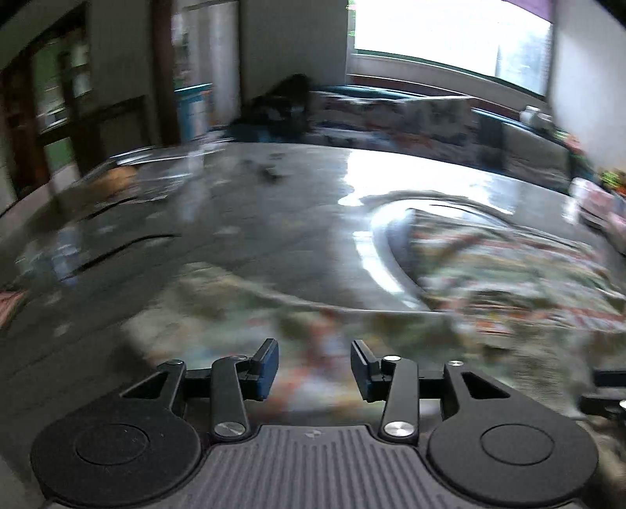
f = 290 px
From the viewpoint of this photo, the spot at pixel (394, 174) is 46.8 cm away.
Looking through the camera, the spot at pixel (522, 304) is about 23.4 cm away.
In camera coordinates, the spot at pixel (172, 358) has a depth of 18.3 cm.
